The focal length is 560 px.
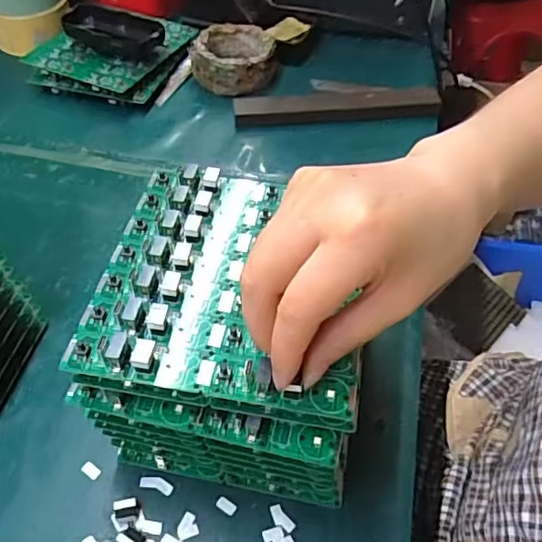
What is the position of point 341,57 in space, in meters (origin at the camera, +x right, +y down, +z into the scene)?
(0.084, -0.255, 0.680)

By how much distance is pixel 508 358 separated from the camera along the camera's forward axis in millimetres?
550

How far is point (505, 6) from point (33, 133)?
1244 millimetres

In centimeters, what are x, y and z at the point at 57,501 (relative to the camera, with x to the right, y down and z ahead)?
(-12.6, 13.6, 32.0)

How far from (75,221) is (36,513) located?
0.24 m

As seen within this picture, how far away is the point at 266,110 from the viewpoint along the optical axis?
0.57 meters

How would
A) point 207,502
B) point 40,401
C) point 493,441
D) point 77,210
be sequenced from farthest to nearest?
point 77,210, point 493,441, point 40,401, point 207,502

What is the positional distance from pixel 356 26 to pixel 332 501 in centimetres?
55.4

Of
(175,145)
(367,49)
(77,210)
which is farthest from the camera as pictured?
(367,49)

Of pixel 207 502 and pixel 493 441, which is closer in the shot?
pixel 207 502

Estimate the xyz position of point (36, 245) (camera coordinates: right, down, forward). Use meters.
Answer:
(-0.192, -0.020, 0.451)

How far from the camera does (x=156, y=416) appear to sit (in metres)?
0.27

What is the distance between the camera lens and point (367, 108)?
0.57m

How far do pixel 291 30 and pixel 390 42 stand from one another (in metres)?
0.12

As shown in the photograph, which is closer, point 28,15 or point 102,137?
point 102,137

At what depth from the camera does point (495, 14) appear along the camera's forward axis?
1.38 metres

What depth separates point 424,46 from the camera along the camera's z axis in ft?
2.21

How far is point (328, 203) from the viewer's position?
209mm

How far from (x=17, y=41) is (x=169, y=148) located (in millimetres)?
258

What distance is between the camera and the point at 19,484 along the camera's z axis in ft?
1.07

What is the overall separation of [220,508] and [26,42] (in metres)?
0.57

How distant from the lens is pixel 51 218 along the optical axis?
0.47 metres

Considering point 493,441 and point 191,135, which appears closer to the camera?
point 493,441
